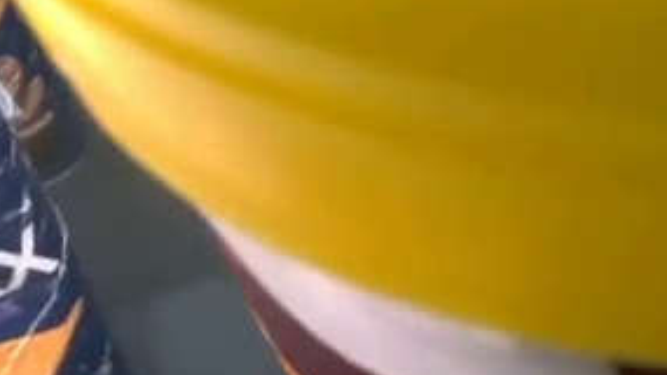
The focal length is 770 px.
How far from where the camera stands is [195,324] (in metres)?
0.315

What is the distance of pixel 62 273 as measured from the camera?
0.696ft

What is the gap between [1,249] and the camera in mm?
191

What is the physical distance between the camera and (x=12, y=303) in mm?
199

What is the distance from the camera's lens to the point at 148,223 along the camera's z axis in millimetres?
353

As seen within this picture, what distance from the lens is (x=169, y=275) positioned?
1.092 ft
